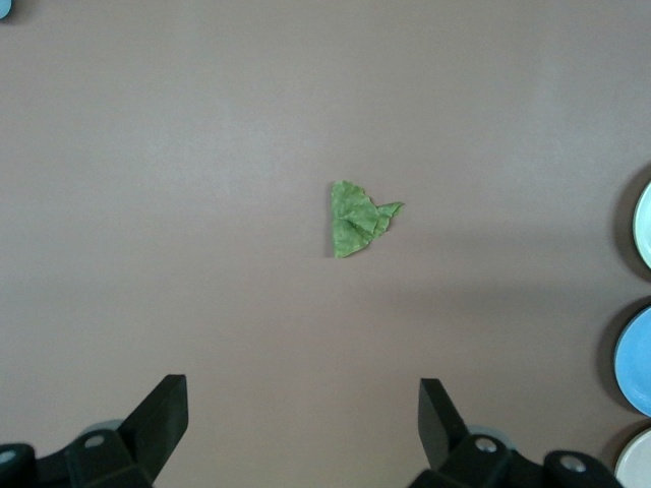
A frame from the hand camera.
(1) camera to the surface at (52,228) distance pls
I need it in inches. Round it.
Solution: 25in.
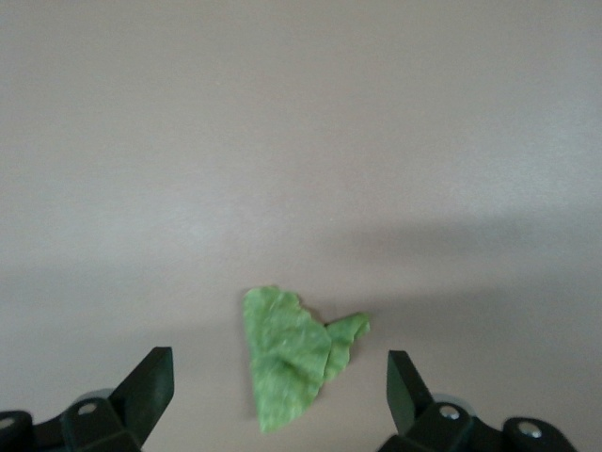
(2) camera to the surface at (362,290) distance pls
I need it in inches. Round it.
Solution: 12in.
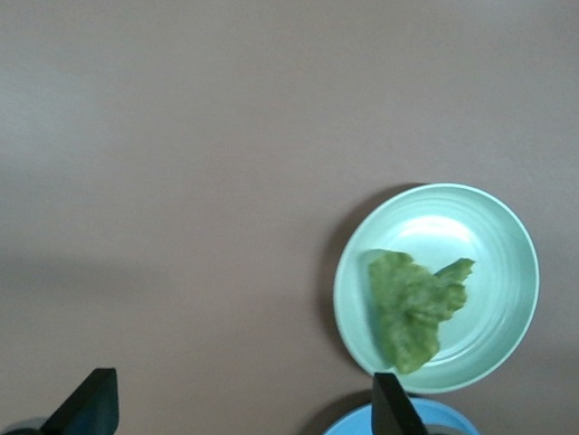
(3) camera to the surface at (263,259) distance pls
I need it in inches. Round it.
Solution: 16in.
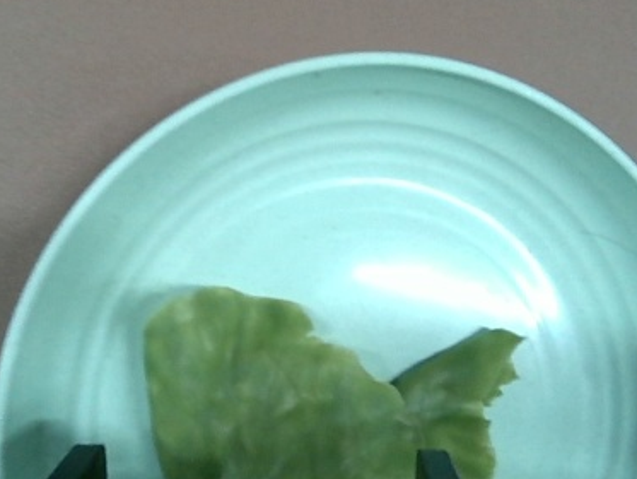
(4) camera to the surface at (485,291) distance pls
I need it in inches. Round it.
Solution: 8in.
